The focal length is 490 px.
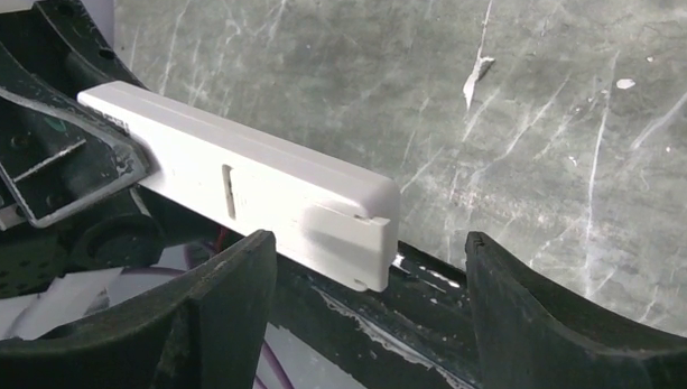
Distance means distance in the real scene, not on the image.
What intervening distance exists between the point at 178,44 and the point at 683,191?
47.0 centimetres

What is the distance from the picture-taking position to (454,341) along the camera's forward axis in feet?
1.06

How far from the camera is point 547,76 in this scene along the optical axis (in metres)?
0.26

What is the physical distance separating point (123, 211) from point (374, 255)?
0.990 ft

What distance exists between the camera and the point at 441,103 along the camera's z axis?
0.30 m

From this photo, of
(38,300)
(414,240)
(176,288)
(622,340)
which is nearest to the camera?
(622,340)

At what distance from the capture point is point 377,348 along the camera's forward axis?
1.208ft

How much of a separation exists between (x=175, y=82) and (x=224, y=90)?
93mm

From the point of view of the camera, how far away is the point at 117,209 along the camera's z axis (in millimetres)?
389

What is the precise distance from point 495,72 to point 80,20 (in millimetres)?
224

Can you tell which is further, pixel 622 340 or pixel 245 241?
pixel 245 241

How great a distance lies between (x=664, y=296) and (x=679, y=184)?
0.06 m

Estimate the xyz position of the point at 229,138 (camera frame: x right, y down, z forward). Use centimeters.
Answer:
(-4.0, -2.0, 17.5)

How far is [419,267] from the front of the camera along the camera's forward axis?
13.19 inches

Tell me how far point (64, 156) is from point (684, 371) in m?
0.24

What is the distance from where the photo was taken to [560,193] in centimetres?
25.9

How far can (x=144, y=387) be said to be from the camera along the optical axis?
0.07m

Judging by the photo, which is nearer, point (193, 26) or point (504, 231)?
point (504, 231)

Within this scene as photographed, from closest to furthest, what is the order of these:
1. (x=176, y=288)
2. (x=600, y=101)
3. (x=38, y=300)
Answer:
(x=176, y=288), (x=600, y=101), (x=38, y=300)

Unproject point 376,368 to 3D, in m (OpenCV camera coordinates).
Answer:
(0.025, 0.131, 0.372)

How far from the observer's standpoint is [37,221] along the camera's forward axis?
0.23 meters

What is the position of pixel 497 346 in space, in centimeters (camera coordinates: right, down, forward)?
(3.3, 3.3, 10.4)
